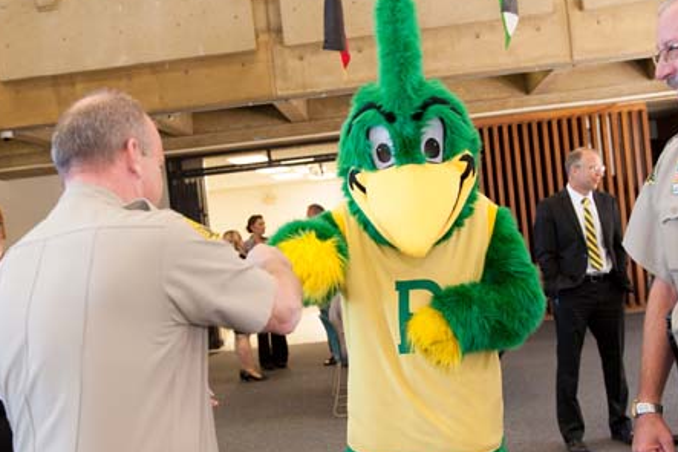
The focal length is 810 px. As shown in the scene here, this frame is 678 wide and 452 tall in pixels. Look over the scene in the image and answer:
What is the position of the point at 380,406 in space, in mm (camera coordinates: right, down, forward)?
(107, 467, 2080)

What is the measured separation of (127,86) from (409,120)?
474cm

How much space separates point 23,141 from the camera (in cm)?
932

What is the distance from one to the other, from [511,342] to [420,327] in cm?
25

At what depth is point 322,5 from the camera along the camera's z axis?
20.0 feet

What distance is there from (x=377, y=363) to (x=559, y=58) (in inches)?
181

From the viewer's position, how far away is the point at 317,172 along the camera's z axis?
50.8 ft

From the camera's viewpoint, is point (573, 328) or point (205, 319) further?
point (573, 328)

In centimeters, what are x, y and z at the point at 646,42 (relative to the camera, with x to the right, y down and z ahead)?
(228, -136, 608)

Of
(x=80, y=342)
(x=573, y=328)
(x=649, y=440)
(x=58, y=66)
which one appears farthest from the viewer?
(x=58, y=66)

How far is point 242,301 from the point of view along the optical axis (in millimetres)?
1465

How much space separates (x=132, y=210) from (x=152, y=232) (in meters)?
0.08

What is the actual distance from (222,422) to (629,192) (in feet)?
22.3

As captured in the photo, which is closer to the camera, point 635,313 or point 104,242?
point 104,242

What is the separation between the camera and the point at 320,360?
8.95 metres

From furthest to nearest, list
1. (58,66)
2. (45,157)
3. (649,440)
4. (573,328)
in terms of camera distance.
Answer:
1. (45,157)
2. (58,66)
3. (573,328)
4. (649,440)

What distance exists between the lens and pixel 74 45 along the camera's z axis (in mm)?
6225

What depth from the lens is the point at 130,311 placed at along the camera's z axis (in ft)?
4.67

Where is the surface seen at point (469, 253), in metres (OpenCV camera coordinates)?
(0.35, 0.07, 2.16)

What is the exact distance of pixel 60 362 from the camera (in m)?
1.43

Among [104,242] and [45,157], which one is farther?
[45,157]

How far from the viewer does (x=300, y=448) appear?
5369 millimetres

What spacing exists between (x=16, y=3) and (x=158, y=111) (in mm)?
1342
